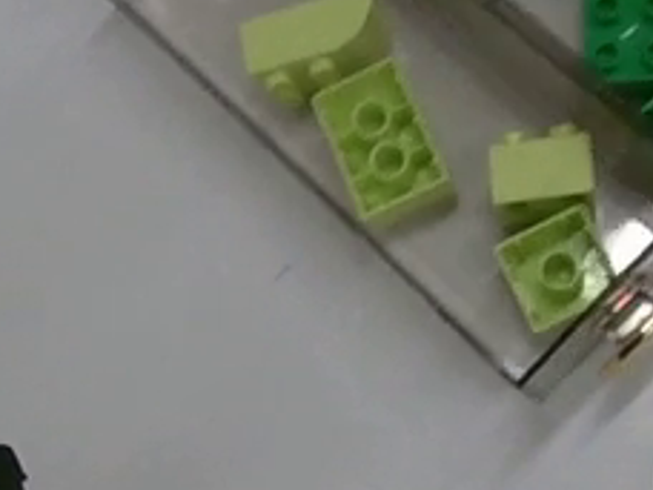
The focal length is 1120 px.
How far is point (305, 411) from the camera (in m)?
0.39
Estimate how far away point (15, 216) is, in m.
0.43
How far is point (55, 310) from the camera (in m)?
0.42
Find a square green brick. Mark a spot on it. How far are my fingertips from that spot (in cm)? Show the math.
Where the fingertips would meet: at (330, 470), depth ~ 14.9 cm
Square green brick: at (542, 176), depth ~ 35.1 cm
Forward = object depth - fingertip depth = 35.1 - 14.9 = 20.2 cm
Right of the fingertips ~ 5.8 cm
Down from the fingertips ~ -7.0 cm
Distance = sqrt(forward**2 + right**2 + down**2) = sqrt(20.2**2 + 5.8**2 + (-7.0)**2) = 22.2 cm
